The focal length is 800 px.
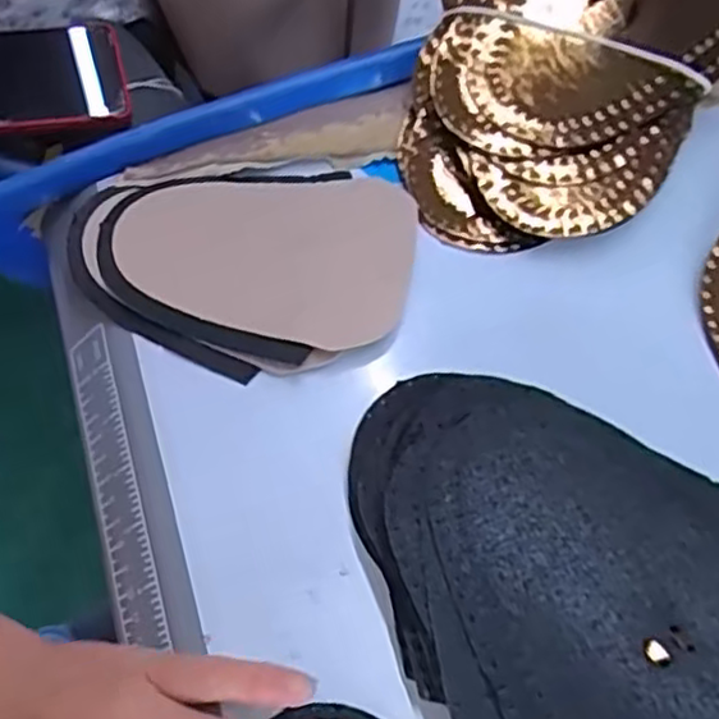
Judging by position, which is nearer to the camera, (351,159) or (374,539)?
(374,539)

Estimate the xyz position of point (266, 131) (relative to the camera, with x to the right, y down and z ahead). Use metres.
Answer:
(-0.047, -0.109, 0.393)

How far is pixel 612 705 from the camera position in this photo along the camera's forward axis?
0.244 m

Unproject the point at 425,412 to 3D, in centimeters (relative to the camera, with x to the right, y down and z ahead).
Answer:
(2.3, 2.1, 30.4)

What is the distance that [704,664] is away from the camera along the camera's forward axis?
9.82 inches

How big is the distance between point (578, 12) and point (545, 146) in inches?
2.49

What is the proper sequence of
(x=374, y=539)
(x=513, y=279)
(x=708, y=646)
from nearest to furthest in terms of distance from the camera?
(x=708, y=646) < (x=374, y=539) < (x=513, y=279)

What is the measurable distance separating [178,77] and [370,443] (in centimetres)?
32.2

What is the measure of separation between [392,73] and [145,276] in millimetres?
160

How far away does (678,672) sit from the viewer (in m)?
0.248

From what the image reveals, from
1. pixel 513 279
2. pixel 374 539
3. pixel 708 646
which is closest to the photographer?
pixel 708 646

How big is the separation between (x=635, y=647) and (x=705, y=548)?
0.042 m

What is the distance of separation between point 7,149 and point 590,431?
38.0 cm

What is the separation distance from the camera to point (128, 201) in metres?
0.366

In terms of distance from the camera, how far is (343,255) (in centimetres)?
35.5

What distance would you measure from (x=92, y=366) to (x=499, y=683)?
21.0 centimetres

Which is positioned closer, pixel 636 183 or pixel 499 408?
pixel 499 408

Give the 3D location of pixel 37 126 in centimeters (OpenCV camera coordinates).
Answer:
(-18.8, -13.5, 45.3)

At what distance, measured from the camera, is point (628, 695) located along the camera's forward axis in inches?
9.65

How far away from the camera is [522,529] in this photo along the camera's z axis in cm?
27.2

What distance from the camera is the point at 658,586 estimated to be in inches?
10.30

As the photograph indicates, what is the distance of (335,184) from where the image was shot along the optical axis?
1.234 ft
